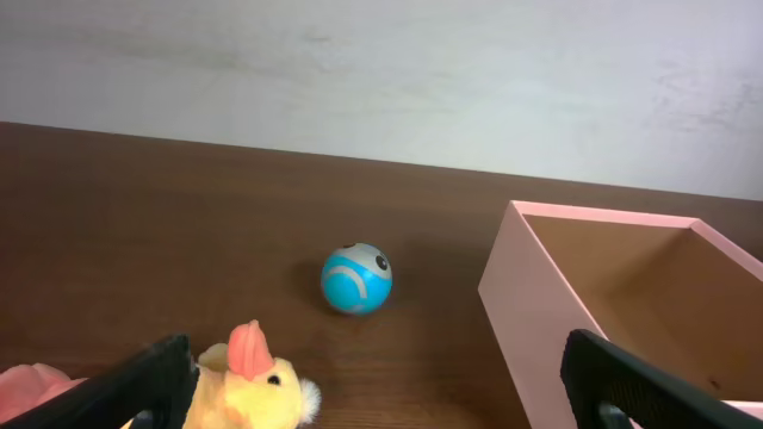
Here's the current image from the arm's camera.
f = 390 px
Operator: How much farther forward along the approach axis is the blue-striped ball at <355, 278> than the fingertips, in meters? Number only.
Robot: 0.175
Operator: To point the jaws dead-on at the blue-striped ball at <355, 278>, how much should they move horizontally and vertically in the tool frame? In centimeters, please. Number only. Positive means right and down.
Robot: [-2.1, 10.2]
